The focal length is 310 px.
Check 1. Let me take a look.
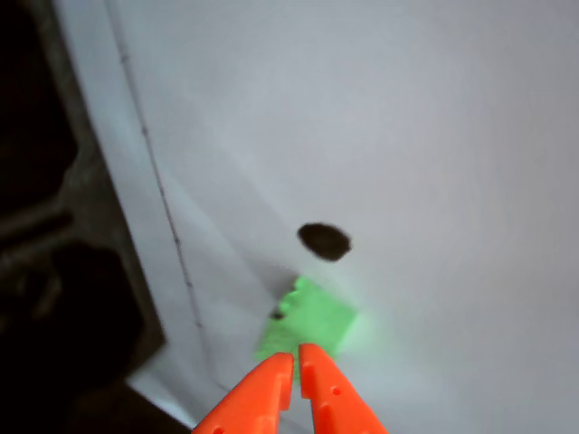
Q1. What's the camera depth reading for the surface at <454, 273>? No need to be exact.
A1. Estimated at 12 cm.

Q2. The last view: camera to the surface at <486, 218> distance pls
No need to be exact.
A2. Somewhere near 11 cm.

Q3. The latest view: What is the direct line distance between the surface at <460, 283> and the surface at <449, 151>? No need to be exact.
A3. Just about 5 cm.

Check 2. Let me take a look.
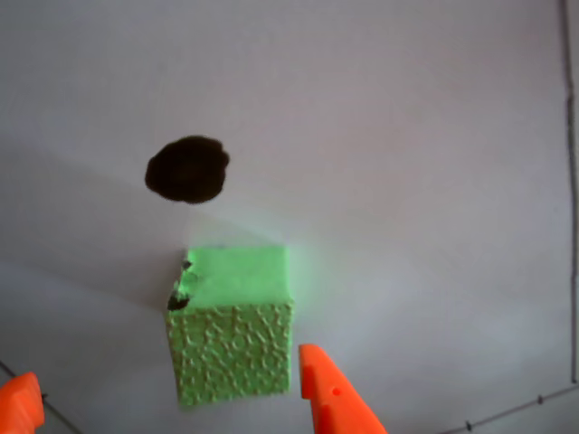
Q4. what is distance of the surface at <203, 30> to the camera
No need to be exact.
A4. It's roughly 9 cm from the lens.

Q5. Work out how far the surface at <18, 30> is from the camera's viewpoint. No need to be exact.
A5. Its depth is about 9 cm.

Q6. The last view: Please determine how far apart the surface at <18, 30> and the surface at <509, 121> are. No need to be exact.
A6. approx 15 cm

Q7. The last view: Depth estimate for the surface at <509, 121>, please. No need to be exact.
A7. It's about 10 cm away.

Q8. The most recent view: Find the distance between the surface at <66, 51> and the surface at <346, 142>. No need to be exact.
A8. roughly 9 cm

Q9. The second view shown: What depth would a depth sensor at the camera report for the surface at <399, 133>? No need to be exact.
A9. Its depth is about 10 cm.

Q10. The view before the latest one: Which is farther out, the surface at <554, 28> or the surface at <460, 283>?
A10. The surface at <460, 283>, I'd say.

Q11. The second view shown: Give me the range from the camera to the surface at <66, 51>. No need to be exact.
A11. Close to 9 cm.

